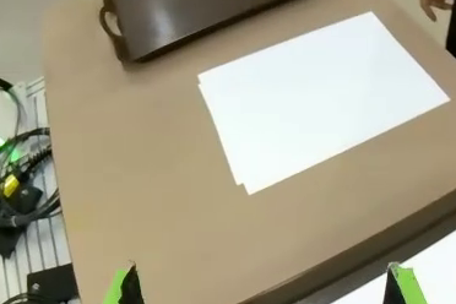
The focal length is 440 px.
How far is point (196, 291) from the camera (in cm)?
47.8
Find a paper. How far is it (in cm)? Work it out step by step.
Location: (293, 103)
Edges: (219, 137), (406, 52)
Size in pixels = √((406 − 219)² + (137 − 52)²) = 205 px
Physical size ≈ 29.7 cm
Distance = focal length × physical size ÷ size in pixels = 440 × 29.7 ÷ 205 = 63.7 cm
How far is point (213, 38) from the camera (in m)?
0.70
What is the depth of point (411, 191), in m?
0.50
